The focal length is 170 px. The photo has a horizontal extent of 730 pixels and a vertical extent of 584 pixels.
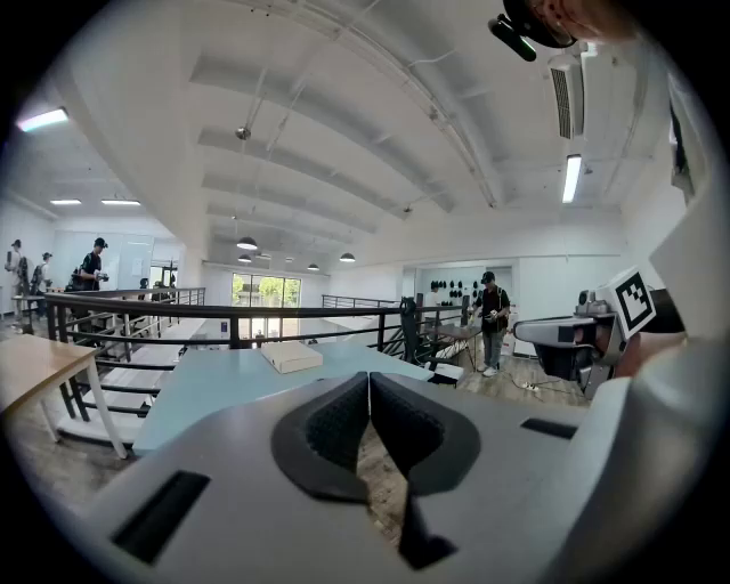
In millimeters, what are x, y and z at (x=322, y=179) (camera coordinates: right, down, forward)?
(-972, -2461, 3332)

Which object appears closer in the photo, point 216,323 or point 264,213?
point 264,213

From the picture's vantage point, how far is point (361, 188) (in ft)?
12.884

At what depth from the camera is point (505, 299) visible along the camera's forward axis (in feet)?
7.444

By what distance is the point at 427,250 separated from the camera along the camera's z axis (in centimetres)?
480.0

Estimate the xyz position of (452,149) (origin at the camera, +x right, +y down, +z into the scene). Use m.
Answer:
(1.470, -2.436, 2.281)

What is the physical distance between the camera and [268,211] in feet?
15.261

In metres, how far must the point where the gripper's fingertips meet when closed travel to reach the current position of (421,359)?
1.871

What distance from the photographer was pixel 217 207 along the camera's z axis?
3.908m

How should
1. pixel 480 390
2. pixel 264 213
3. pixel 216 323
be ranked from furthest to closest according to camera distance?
pixel 216 323 > pixel 264 213 > pixel 480 390

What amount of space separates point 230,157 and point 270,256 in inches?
146.71

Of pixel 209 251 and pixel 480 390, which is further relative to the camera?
pixel 209 251

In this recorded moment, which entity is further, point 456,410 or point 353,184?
point 353,184

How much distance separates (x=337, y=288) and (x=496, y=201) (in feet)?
19.324

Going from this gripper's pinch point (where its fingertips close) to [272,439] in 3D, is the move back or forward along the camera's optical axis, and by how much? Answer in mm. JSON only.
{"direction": "back", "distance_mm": 72}

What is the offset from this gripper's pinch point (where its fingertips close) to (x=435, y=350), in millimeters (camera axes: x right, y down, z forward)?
(794, 642, 1769)

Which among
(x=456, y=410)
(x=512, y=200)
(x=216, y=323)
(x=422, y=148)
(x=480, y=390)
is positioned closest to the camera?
(x=456, y=410)

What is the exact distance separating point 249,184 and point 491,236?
622.1 cm

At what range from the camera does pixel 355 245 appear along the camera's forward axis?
264.31 inches

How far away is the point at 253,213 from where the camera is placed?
460.6cm

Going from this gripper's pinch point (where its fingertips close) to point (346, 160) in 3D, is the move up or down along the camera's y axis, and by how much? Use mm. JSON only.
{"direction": "up", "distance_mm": 2714}

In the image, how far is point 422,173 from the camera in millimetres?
3103

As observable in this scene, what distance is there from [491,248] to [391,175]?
2.927m

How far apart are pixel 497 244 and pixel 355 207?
4012 millimetres

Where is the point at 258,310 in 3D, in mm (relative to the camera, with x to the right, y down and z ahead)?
(-747, 134, 1073)

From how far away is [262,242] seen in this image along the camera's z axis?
224.64 inches

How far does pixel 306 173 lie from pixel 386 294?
13.912 ft
